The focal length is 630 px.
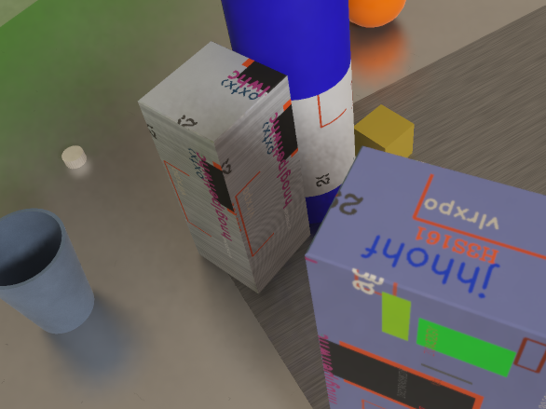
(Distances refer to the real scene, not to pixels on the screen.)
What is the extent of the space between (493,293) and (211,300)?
14.63 inches

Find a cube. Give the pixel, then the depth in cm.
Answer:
[385,132], 57.9 cm

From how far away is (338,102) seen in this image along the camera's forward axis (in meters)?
0.475

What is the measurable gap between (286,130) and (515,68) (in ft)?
1.119

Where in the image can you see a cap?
(74, 156)

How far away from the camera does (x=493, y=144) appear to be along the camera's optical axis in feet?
1.988

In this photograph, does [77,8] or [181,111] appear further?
[77,8]

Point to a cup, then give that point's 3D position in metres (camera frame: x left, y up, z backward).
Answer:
[23, 258], at (0.207, -0.045, -0.534)

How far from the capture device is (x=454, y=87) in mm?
660

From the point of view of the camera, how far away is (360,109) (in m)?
0.658

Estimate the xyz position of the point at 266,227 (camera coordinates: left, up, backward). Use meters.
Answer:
(0.005, -0.018, -0.497)

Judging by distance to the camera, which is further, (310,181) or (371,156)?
(310,181)

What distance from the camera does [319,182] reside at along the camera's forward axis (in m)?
0.532

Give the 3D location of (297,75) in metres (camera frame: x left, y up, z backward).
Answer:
(-0.017, 0.090, -0.437)

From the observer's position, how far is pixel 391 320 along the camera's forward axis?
22.4cm

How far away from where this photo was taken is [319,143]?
0.495m

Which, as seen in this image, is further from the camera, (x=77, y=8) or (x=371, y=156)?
(x=77, y=8)

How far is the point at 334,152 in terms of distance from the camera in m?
0.513

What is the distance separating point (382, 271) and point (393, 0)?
55.0 cm

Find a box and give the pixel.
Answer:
(232, 160)

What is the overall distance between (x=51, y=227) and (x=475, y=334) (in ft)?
1.295
